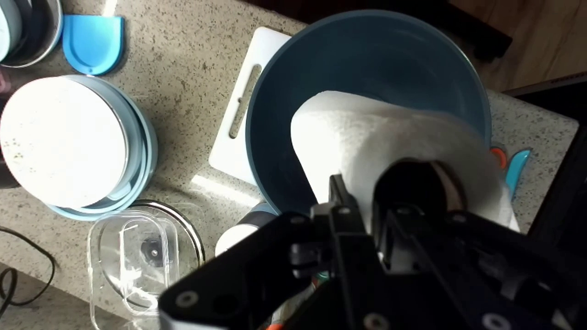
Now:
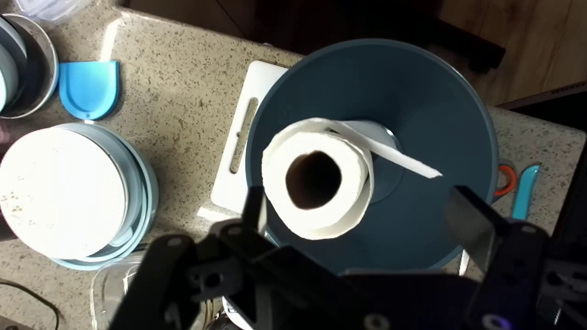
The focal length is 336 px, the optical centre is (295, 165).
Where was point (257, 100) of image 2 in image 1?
[261, 66]
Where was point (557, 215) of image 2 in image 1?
[542, 199]
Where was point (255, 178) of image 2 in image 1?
[254, 145]
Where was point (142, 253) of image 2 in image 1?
[139, 208]
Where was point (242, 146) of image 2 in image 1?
[242, 112]
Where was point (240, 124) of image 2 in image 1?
[242, 90]
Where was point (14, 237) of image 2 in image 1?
[15, 185]
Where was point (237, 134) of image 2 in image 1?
[239, 99]
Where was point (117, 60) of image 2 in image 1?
[122, 16]
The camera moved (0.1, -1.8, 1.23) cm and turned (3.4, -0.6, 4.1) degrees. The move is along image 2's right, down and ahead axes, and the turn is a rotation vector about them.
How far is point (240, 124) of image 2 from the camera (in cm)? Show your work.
Match in image 1: (242, 90)
Lens distortion: small
Without the rotation = (242, 90) rotated by (-3.4, 0.6, -4.1) degrees = (242, 115)
Parallax in y = 115 - 124 = -9 px, too small to triangulate
Depth by eye ≈ 55.5 cm
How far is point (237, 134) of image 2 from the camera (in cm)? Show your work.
Match in image 1: (239, 99)
Lens distortion: small
Without the rotation = (239, 99) rotated by (-3.4, 0.6, -4.1) degrees = (239, 124)
Parallax in y = 124 - 134 = -10 px
Pixels from centre = 124 - 165 = -41 px
Depth = (focal length × move down - pixels from centre × move ahead) / parallax = (336 × (-1.8) - (-41) × 1.23) / (-10) = (-604.8 - (-50.43)) / (-10) = -554.37 / (-10) = 55.4 cm
